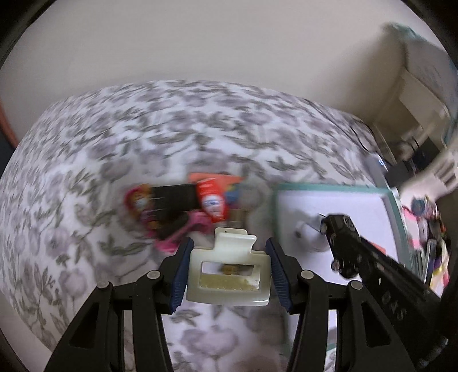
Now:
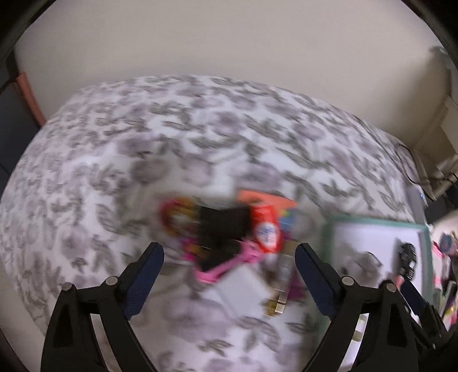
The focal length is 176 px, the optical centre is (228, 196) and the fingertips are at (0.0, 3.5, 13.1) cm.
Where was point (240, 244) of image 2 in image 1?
[189, 214]
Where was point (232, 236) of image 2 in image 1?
[181, 209]
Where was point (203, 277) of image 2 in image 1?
[163, 246]
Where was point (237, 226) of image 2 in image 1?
[185, 201]
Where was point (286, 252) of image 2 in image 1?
[233, 219]
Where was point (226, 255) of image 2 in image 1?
[178, 224]
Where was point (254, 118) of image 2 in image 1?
[204, 112]
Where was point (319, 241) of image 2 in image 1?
[268, 210]
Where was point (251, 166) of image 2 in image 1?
[200, 153]
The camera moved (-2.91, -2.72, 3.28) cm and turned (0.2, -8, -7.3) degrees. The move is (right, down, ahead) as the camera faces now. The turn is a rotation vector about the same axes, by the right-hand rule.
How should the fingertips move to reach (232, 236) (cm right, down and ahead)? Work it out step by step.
Same point in image 1: (181, 209)
Lens distortion: small
Corrected for the turn = (181, 209) rotated by (-0.2, 8, 7.3) degrees = (205, 205)
Disparity in y = 205 − 236 = -31 px
Pixels from centre = 205 − 196 = 9 px
Depth = (focal length × move down − pixels from centre × move ahead) ÷ disparity = (176 × (-2.72) − 9 × 3.28) ÷ (-31) = (-478.72 − 29.52) ÷ (-31) = -508.24 ÷ (-31) = 16.4 cm
Right of the camera = (x − centre x) × depth ÷ focal length = (232 − 228) × 16.4 ÷ 176 = 0.4 cm
Down from the camera = (y − centre y) × depth ÷ focal length = (236 − 196) × 16.4 ÷ 176 = 3.7 cm
Offset = (right, down, depth) − fingertips = (0.4, 3.7, 16.4) − (0.0, 3.5, 13.1) = (0.4, 0.2, 3.3) cm
If I closed now, would that point be between the fingertips? no
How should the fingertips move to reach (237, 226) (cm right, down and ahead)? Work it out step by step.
Same point in image 1: (185, 201)
Lens distortion: small
Corrected for the turn = (185, 201) rotated by (-0.2, 8, 7.3) degrees = (210, 198)
Disparity in y = 198 − 226 = -28 px
Pixels from centre = 198 − 196 = 2 px
Depth = (focal length × move down − pixels from centre × move ahead) ÷ disparity = (176 × (-2.72) − 2 × 3.28) ÷ (-28) = (-478.72 − 6.56) ÷ (-28) = -485.28 ÷ (-28) = 17.3 cm
Right of the camera = (x − centre x) × depth ÷ focal length = (237 − 228) × 17.3 ÷ 176 = 0.9 cm
Down from the camera = (y − centre y) × depth ÷ focal length = (226 − 196) × 17.3 ÷ 176 = 2.9 cm
Offset = (right, down, depth) − fingertips = (0.9, 2.9, 17.3) − (0.0, 3.5, 13.1) = (0.9, -0.6, 4.2) cm
If I closed now, would that point be between the fingertips? no
